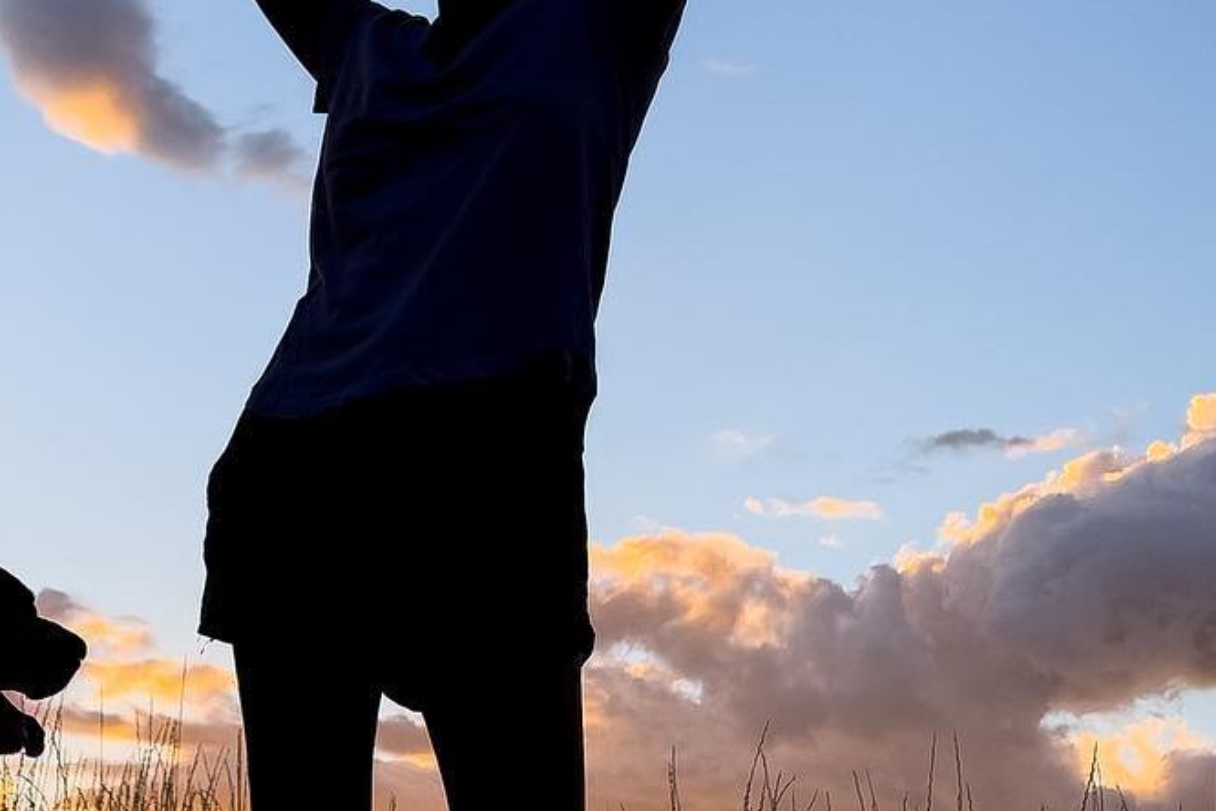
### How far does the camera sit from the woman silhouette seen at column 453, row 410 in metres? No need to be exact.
2.0 metres

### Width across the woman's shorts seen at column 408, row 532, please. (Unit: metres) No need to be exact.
0.4 metres

